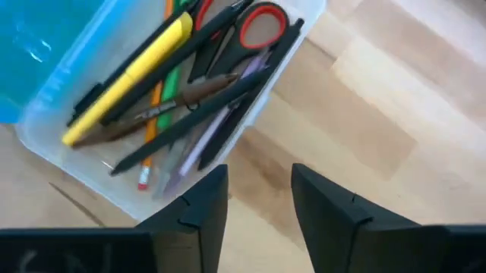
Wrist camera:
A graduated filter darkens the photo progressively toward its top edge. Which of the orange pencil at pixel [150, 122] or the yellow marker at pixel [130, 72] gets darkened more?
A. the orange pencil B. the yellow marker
B. the yellow marker
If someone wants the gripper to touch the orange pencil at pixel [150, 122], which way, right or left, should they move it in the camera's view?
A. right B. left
B. left
